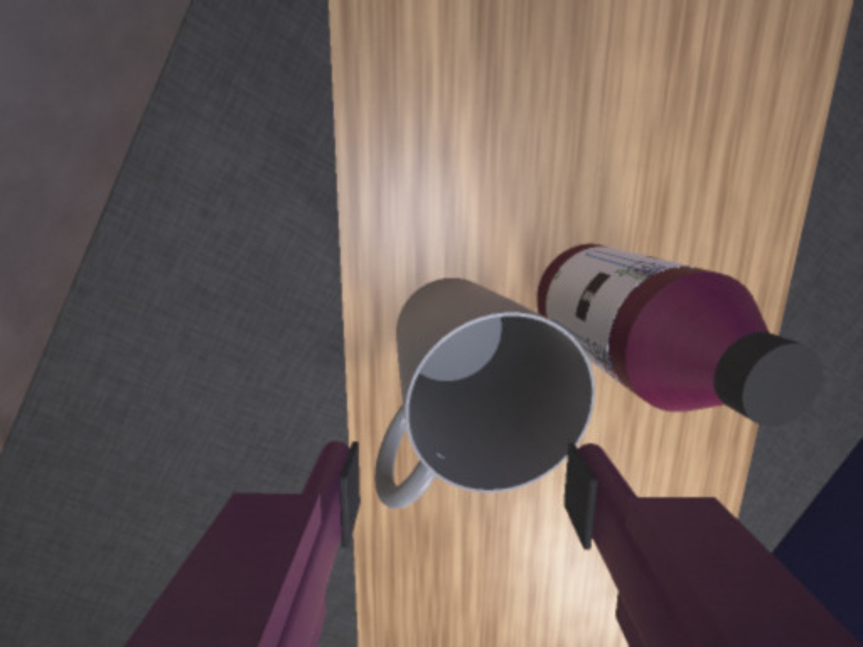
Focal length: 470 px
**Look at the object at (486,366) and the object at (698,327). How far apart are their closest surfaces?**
0.7 in

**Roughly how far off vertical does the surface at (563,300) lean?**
0 degrees

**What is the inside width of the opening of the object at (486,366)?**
2.9 in

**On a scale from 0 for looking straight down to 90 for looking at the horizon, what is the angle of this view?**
19 degrees

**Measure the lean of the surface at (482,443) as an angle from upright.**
3 degrees

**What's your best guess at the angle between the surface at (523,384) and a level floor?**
86 degrees

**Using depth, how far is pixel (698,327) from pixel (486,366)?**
5.2 in

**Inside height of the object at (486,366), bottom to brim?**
3.9 in

